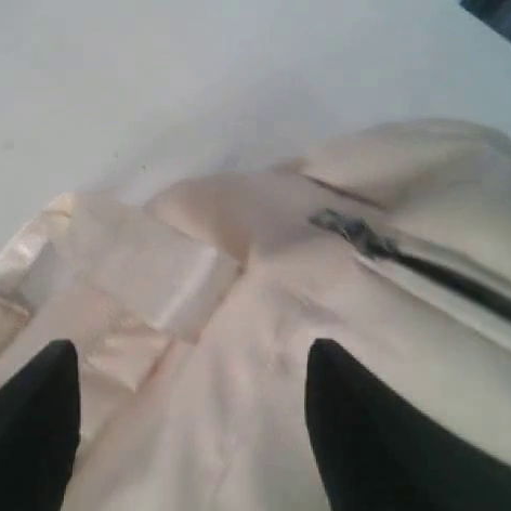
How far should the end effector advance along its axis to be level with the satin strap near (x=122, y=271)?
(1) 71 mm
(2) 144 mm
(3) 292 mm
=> (2) 144 mm
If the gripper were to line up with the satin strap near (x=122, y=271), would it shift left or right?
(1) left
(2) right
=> (1) left
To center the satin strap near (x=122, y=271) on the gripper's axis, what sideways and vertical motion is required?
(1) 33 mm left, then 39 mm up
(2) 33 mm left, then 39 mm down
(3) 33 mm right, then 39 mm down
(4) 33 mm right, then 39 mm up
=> (2) 33 mm left, then 39 mm down
